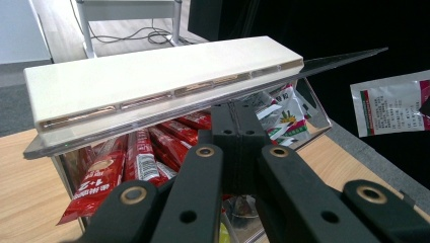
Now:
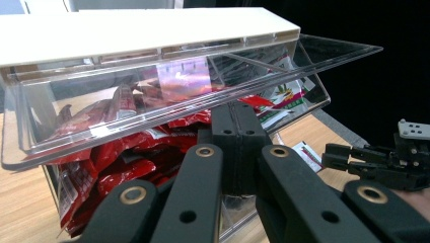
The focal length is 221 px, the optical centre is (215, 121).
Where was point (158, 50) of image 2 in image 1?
[172, 92]
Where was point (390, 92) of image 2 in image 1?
hidden
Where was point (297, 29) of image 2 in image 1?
[300, 59]
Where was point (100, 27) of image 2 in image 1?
[119, 72]
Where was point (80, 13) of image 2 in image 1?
[101, 58]
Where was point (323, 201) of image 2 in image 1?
on the gripper
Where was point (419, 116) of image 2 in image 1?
hidden
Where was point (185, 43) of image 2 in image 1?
[195, 83]
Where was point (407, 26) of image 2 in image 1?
[412, 35]
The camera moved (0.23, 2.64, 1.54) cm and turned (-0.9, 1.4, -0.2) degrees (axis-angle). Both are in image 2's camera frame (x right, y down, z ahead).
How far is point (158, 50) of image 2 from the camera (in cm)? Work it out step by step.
In image 1: (172, 92)
Lens distortion: small
Without the rotation = (172, 92) rotated by (0.9, -1.4, 0.2) degrees = (166, 88)
Shift in y = 88 - 50 = 38 px
Pixels from centre = 88 - 121 = -33 px
Depth = (focal length * move down - pixels from centre * move ahead) / shift = (221 * 2.64 - (-33) * 1.54) / 38 = (583.44 - (-50.82)) / 38 = 634.26 / 38 = 16.7 cm
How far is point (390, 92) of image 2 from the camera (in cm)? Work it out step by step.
In image 1: hidden, so can't triangulate
Depth by eye ≈ 111.9 cm
